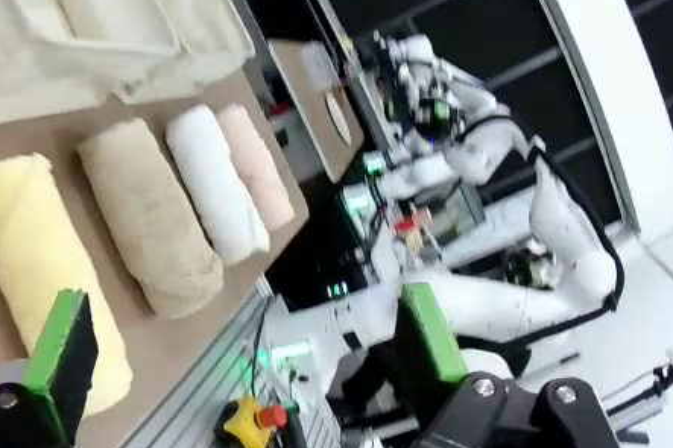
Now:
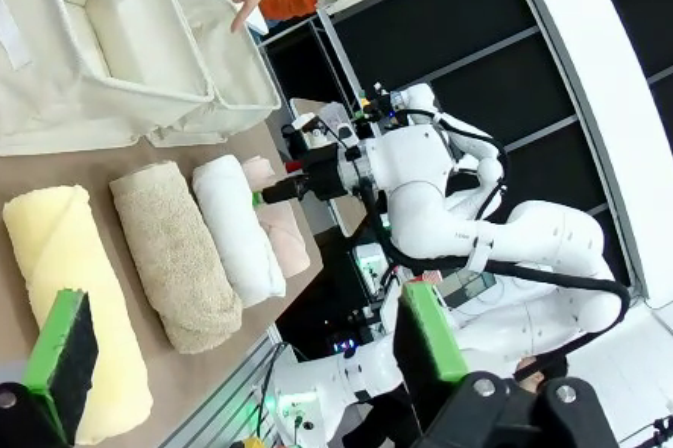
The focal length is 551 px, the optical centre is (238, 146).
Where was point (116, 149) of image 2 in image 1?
[80, 110]
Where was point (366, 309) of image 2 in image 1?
[357, 250]
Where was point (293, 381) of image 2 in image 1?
[286, 332]
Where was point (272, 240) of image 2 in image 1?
[253, 193]
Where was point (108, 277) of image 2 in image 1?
[76, 248]
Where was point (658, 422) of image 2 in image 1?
[657, 370]
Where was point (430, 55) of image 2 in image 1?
out of view
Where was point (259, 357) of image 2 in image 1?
[247, 314]
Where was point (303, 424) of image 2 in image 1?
[297, 378]
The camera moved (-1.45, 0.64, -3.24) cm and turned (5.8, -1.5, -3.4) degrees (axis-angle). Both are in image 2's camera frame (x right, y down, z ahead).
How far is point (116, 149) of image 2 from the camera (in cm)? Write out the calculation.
In image 1: (80, 110)
Lens distortion: small
Corrected for the turn = (80, 110) rotated by (-5.8, 1.5, 3.4) degrees = (97, 157)
Parallax in x = 97 − 116 = -19 px
Pixels from centre = 97 − 238 = -141 px
Depth = (focal length × move right − pixels from centre × move ahead) / parallax = (551 × (-1.45) − (-141) × (-3.24)) / (-19) = (-798.95 − 456.84) / (-19) = -1255.79 / (-19) = 66.1 cm
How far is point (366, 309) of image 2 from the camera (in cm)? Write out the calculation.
In image 1: (357, 250)
Lens distortion: too large to triangulate
Depth by eye ≈ 214.0 cm
